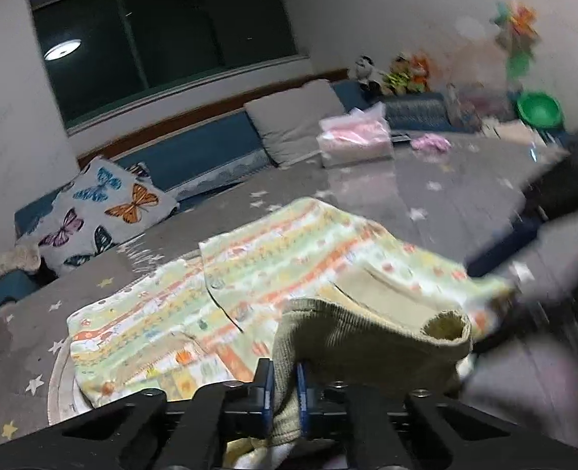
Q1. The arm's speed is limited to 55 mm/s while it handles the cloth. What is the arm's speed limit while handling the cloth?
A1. 55 mm/s

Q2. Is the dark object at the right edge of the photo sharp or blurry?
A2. Blurry

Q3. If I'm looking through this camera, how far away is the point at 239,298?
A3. About 33.4 cm.

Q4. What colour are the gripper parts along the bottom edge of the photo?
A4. Black

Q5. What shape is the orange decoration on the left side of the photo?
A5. A butterfly

